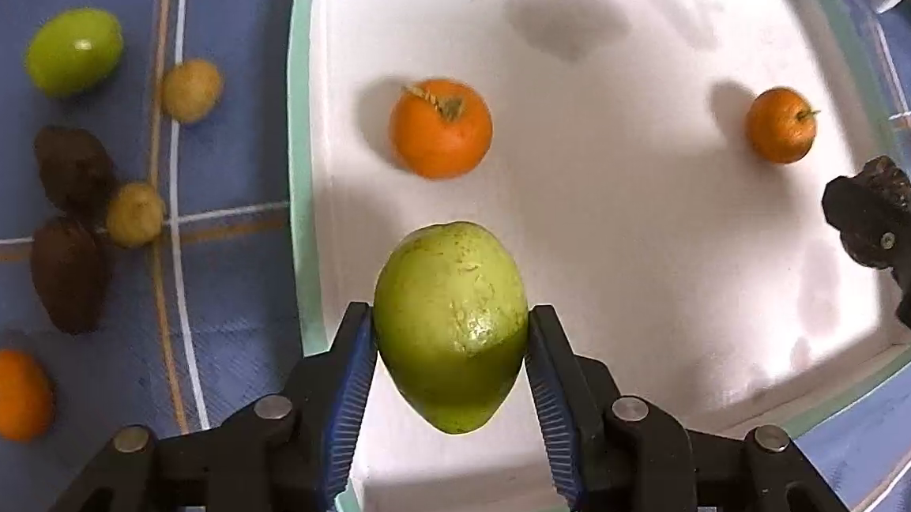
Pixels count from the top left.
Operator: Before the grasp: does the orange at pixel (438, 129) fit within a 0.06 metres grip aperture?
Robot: Yes
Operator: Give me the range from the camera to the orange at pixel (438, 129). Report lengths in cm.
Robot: Roughly 15.4 centimetres.
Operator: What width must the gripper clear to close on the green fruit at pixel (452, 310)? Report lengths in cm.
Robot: Close to 3.4 centimetres.
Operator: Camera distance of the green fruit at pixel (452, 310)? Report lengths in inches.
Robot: About 3.8 inches.
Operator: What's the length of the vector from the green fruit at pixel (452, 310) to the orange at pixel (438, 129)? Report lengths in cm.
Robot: roughly 7.2 centimetres
